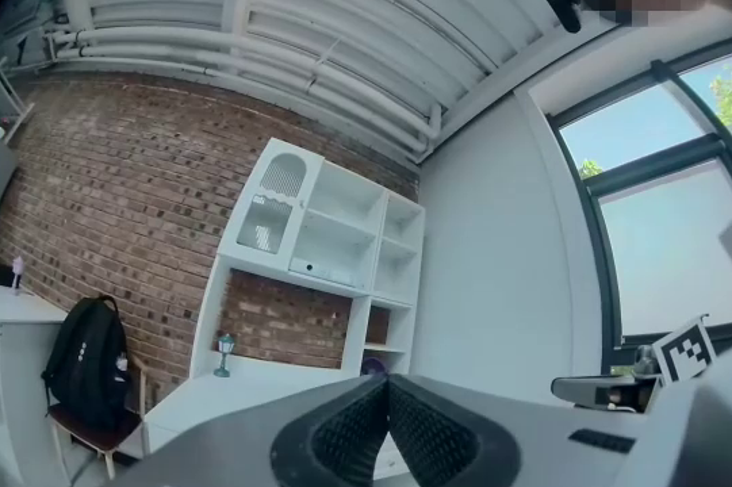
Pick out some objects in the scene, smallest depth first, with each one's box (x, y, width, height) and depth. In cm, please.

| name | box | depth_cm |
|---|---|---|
| white shelf cabinet | [191, 139, 234, 238] | 90.0 |
| purple round object | [361, 357, 26, 18] | 99.0 |

